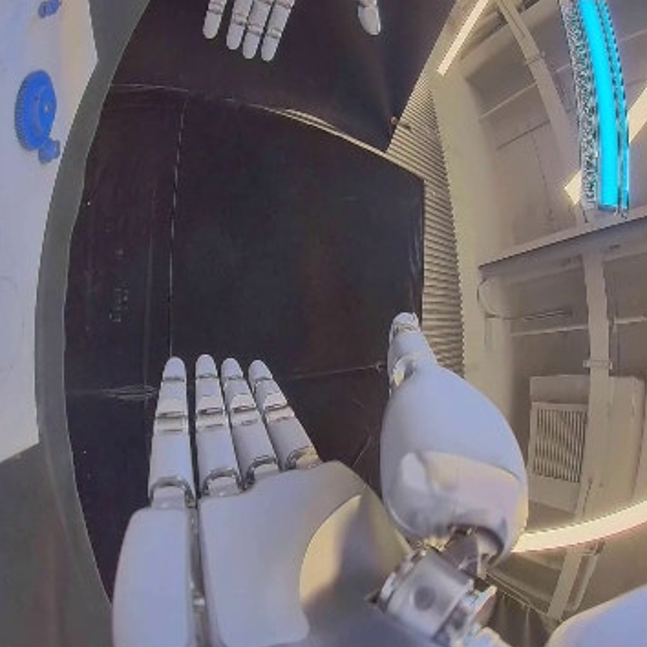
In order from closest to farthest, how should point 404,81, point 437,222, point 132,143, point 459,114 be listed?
1. point 132,143
2. point 404,81
3. point 437,222
4. point 459,114

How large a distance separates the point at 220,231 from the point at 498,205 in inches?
93.72

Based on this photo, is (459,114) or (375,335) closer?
(375,335)

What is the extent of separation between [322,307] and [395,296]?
1.233ft

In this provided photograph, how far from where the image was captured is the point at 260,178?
0.777 metres

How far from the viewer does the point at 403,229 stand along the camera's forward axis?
1.111 meters

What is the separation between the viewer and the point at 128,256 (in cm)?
58.1

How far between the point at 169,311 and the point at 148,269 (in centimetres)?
11.8

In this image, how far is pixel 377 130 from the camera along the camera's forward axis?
0.987 metres

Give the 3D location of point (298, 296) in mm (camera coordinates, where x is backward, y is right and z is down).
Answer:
(-850, -85, -73)

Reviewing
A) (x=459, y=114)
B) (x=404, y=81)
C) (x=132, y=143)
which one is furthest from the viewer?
(x=459, y=114)

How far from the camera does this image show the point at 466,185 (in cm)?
163.4

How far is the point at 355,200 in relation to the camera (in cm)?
97.1

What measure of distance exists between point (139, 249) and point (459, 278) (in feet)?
5.514

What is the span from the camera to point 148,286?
61.8cm

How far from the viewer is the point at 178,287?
0.662 meters

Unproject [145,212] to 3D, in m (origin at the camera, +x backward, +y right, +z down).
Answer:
(-0.599, -0.531, -0.262)

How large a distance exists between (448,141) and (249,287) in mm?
1754

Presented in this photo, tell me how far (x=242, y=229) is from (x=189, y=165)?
24.5cm

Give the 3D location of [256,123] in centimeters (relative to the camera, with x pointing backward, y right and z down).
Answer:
(-75.9, -24.0, -57.2)

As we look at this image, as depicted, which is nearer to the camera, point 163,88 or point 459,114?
point 163,88

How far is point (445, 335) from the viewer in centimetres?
136.2

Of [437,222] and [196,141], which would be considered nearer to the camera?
[196,141]
